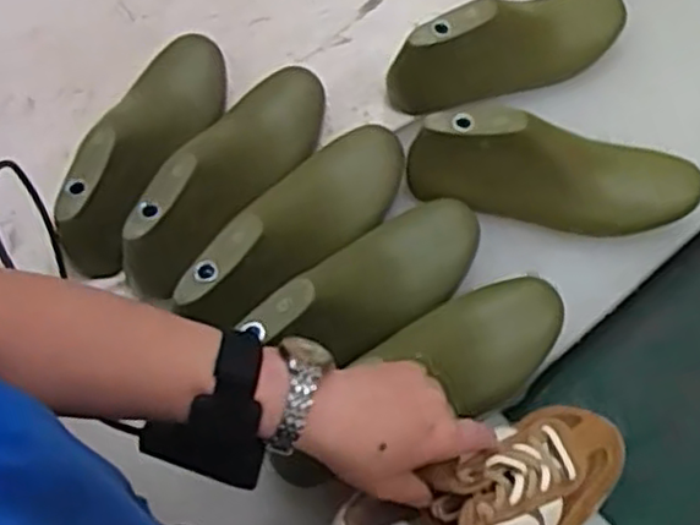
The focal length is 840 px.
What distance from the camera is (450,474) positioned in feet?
1.678

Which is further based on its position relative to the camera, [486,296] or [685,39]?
[685,39]

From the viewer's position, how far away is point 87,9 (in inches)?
31.52

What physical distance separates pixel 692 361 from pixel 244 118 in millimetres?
412

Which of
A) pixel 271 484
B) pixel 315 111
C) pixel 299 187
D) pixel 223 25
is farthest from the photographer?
pixel 223 25

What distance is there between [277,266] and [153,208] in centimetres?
9.7

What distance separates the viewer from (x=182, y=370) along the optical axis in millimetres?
421

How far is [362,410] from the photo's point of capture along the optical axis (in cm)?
45.9

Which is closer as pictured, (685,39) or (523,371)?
(523,371)

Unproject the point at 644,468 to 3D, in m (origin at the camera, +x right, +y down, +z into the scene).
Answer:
(0.219, 0.153, 0.618)

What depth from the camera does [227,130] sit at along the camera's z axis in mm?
656

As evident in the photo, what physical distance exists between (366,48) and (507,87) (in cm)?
13.8

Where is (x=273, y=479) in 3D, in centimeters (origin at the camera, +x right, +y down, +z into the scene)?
(-5.1, 14.6, 56.3)

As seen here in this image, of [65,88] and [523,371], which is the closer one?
[523,371]

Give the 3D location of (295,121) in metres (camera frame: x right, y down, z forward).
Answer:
(-0.045, -0.116, 0.689)

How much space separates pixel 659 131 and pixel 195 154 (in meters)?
0.407

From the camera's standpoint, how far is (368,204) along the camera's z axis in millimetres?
652

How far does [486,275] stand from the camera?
639mm

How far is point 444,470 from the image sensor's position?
0.512 meters

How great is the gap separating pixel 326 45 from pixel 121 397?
18.00 inches

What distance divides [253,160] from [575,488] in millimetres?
330

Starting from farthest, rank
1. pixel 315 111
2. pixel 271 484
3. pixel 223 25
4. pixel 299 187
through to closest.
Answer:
pixel 223 25, pixel 315 111, pixel 299 187, pixel 271 484

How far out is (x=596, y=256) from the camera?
25.96 inches
